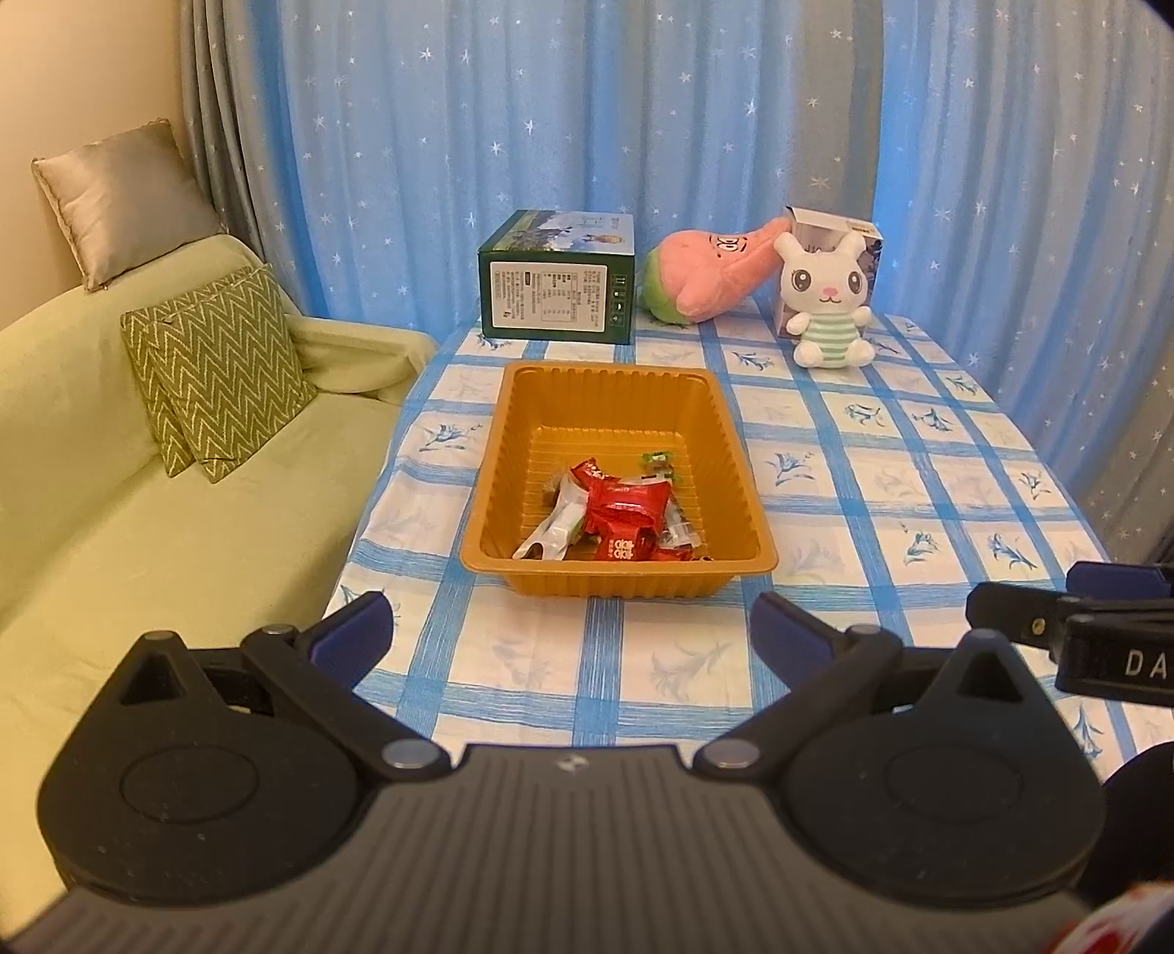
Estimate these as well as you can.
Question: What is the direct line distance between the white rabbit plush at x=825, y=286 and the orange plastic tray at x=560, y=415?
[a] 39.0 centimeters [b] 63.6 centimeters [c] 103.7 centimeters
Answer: [a] 39.0 centimeters

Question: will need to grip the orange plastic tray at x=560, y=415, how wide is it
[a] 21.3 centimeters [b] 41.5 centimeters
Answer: [a] 21.3 centimeters

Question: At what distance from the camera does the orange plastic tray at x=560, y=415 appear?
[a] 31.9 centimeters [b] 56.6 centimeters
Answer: [b] 56.6 centimeters

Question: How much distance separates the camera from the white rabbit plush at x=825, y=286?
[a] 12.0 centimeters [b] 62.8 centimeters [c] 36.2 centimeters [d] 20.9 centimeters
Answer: [b] 62.8 centimeters

